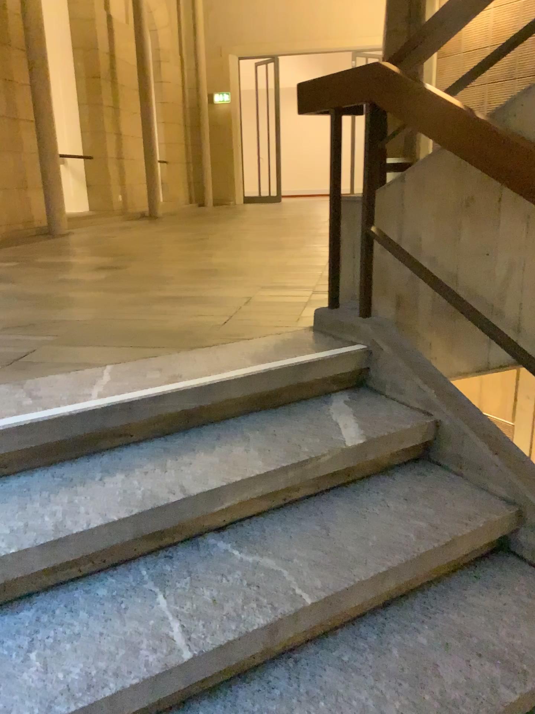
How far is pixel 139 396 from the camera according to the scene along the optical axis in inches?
67.3

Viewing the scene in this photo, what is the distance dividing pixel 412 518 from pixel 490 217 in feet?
3.13

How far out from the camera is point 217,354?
2.06 metres

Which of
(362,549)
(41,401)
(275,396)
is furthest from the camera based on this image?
(275,396)

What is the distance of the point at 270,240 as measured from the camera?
16.2 feet

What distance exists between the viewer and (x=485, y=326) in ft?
6.24

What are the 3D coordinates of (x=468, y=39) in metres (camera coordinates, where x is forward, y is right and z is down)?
(4.43, 1.51, -2.31)

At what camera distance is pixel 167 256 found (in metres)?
4.38

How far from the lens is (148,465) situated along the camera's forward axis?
63.3 inches

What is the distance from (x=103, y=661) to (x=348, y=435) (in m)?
0.91

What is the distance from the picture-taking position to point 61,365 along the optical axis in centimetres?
198

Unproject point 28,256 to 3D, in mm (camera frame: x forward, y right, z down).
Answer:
(4664, -1872, -726)

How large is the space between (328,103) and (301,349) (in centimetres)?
87

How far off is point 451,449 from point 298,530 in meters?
0.59

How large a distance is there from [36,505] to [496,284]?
148cm

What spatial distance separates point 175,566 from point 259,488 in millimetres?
296

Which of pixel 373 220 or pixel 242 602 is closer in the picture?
pixel 242 602

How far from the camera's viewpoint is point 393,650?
137 cm

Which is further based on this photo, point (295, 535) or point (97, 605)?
point (295, 535)

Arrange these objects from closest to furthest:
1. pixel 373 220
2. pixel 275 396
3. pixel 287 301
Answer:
pixel 275 396 → pixel 373 220 → pixel 287 301

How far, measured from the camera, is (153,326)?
2.46m

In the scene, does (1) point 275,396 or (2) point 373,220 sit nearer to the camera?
(1) point 275,396

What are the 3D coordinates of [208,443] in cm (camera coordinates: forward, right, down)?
(173, -17, 27)
